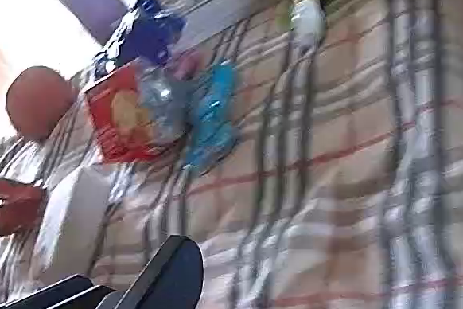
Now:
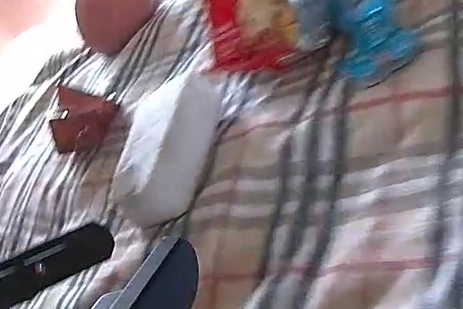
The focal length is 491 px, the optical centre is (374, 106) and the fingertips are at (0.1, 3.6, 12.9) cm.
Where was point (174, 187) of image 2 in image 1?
[73, 262]
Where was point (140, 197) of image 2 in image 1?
[47, 273]
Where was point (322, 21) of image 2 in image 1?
[180, 115]
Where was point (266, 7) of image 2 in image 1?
[132, 110]
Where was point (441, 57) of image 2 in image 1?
[251, 147]
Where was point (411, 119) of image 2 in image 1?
[228, 201]
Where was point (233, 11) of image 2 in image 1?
[109, 114]
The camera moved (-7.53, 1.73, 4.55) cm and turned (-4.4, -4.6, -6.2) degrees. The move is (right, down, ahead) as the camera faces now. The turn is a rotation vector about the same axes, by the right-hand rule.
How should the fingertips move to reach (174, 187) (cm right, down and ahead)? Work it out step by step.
In image 1: (73, 262)
Lens distortion: too large to triangulate
Depth by eye ≈ 22.7 cm
Right of the camera ≈ -9.9 cm
Down from the camera ≈ 4.0 cm
Offset = (right, down, depth) - fingertips = (-9.9, 4.0, 22.7) - (0.1, 3.6, 12.9) = (-10.0, 0.4, 9.8) cm
Between the fingers? no
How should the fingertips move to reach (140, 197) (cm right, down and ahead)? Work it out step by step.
In image 1: (47, 273)
Lens distortion: too large to triangulate
Depth by eye ≈ 21.8 cm
Right of the camera ≈ -11.5 cm
Down from the camera ≈ 4.4 cm
Offset = (right, down, depth) - fingertips = (-11.5, 4.4, 21.8) - (0.1, 3.6, 12.9) = (-11.6, 0.8, 8.9) cm
Between the fingers? no
